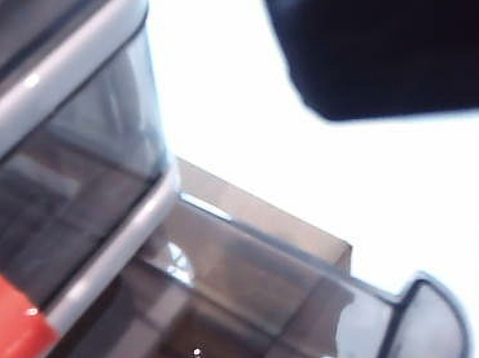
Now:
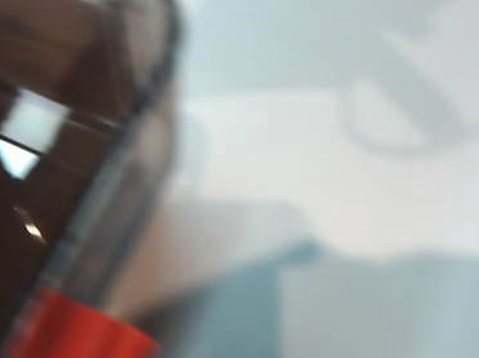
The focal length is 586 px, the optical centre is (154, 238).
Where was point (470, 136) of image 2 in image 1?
out of view
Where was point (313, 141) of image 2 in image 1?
out of view
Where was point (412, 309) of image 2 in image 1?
out of view
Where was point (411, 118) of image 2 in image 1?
out of view
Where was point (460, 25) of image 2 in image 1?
out of view
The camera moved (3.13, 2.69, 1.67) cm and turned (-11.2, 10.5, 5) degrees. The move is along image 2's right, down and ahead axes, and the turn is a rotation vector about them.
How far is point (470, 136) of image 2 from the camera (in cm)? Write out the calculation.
Same point in image 1: out of view, so can't triangulate
Depth by eye ≈ 25.1 cm
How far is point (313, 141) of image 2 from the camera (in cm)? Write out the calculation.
Same point in image 1: out of view, so can't triangulate
Depth by eye ≈ 25.5 cm
